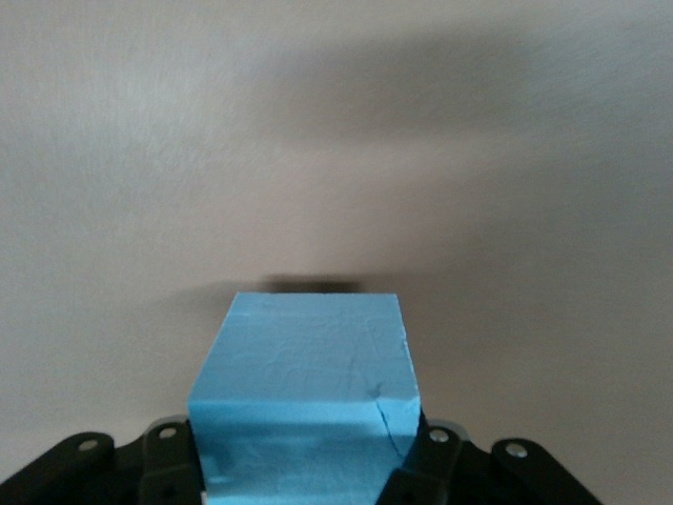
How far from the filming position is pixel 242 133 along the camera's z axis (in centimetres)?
16.0

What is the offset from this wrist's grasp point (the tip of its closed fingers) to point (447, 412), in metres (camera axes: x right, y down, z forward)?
(0.065, 0.017, 0.043)

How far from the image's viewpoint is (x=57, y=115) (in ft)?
0.518

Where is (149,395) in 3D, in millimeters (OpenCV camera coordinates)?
(-96, 69, 204)

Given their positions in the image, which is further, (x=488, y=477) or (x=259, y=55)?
(x=259, y=55)

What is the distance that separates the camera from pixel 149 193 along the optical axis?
168 mm

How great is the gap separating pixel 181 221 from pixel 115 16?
78 millimetres

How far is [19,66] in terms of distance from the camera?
0.499 feet

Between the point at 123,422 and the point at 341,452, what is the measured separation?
149 mm

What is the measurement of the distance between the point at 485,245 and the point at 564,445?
12.5cm

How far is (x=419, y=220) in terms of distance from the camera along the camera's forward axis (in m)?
0.172

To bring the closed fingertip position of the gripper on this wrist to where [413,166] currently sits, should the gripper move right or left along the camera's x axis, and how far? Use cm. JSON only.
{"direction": "right", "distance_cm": 4.0}

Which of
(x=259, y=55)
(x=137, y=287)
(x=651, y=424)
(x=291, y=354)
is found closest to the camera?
(x=291, y=354)

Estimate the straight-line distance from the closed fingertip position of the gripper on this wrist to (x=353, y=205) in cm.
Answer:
8.5

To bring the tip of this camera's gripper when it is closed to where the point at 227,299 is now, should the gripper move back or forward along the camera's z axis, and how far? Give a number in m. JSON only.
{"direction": "forward", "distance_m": 0.021}

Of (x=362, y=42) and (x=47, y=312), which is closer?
(x=362, y=42)

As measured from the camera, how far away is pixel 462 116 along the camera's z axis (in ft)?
0.516

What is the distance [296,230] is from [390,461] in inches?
3.77

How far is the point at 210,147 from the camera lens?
0.531 ft

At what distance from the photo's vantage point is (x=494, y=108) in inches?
6.16

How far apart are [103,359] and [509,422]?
20.6cm

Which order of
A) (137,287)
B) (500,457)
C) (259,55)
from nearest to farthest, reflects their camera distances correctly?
(500,457) → (259,55) → (137,287)

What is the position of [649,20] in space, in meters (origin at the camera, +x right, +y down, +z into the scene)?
(0.111, -0.085, 0.146)

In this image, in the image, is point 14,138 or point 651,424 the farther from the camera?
point 651,424

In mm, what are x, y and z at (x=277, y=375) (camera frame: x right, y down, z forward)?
(-19, 35, 121)

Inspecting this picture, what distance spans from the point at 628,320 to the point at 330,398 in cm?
15.6

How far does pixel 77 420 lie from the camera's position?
210 millimetres
